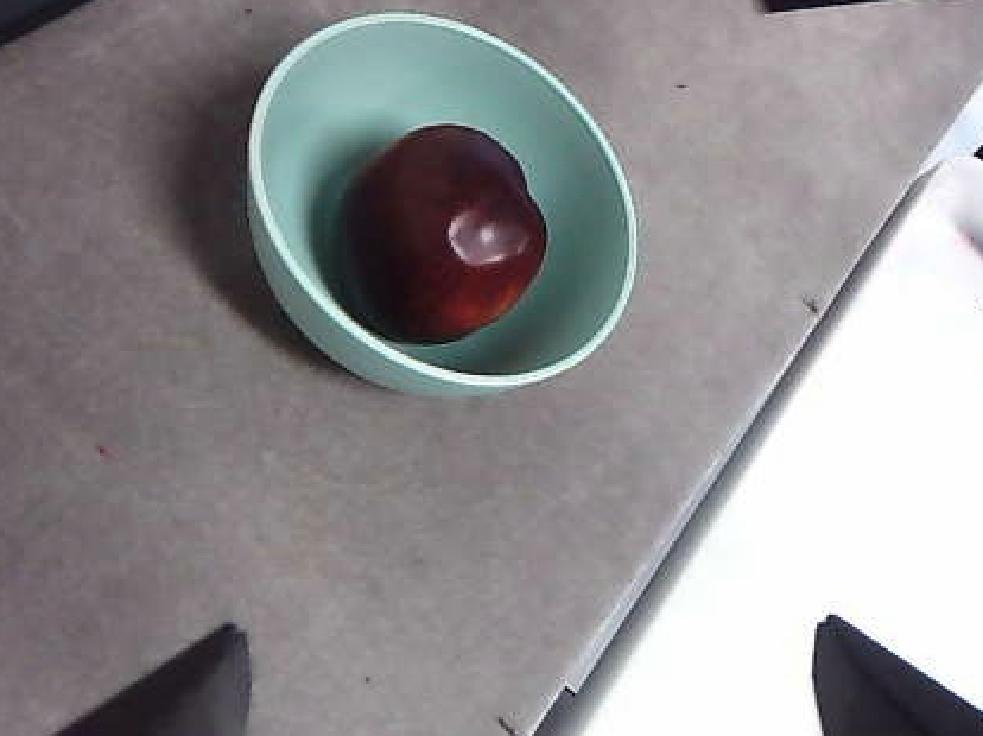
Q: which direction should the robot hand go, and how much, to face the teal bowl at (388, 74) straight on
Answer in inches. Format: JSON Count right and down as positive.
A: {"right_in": -1.9, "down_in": -1.8}
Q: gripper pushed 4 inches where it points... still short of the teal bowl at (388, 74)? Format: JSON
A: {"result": true}
